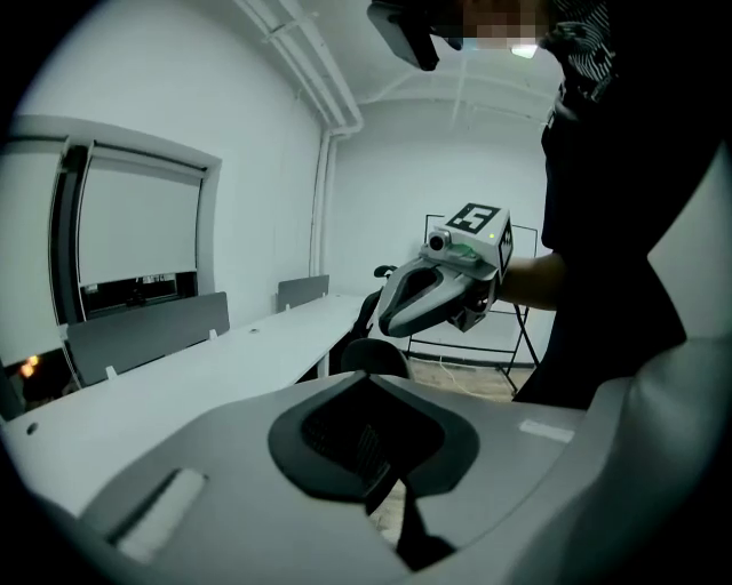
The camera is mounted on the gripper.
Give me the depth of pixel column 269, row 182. approximately 1.11 meters
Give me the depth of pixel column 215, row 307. approximately 0.78 meters
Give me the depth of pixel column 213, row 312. approximately 0.77 meters
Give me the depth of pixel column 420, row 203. approximately 1.83 meters
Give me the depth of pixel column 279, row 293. approximately 1.28 meters
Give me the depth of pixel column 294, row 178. approximately 1.38 meters
